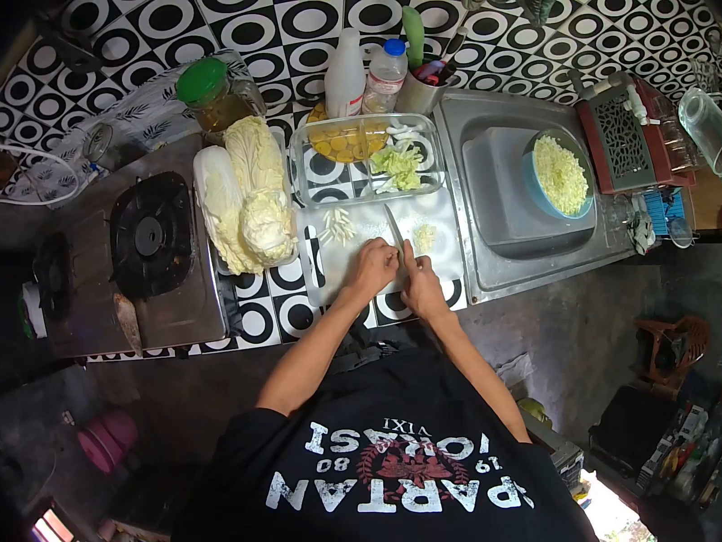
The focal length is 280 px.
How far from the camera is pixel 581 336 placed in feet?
4.735

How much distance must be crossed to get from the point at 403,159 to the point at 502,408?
467mm

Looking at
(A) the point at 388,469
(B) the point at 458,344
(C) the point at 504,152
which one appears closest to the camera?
(A) the point at 388,469

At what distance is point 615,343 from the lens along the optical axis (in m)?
1.472

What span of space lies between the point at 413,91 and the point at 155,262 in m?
0.563

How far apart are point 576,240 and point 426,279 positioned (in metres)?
0.576

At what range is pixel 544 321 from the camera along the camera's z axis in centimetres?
143.1

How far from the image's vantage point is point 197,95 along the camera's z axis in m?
0.288

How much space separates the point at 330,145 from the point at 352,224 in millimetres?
174

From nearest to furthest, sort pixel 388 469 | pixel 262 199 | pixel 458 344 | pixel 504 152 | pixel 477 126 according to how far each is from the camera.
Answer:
1. pixel 388 469
2. pixel 262 199
3. pixel 458 344
4. pixel 504 152
5. pixel 477 126

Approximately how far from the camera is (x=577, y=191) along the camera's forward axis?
0.471 meters

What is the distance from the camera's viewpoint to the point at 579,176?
46.7cm

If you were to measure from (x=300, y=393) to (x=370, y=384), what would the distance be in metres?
0.100

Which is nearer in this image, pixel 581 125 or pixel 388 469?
pixel 388 469

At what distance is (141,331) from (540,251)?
0.976 meters

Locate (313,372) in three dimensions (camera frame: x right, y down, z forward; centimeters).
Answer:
(-7.0, 14.7, 38.2)

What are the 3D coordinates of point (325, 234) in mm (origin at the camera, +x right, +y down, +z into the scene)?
(-69, -71, 540)

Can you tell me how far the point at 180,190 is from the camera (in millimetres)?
394

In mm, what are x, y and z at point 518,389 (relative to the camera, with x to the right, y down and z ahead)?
(965, 740, 1409)

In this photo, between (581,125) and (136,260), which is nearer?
(136,260)

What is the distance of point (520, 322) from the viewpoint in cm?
141.4

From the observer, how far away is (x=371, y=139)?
0.533 meters

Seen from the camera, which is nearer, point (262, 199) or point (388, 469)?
point (388, 469)
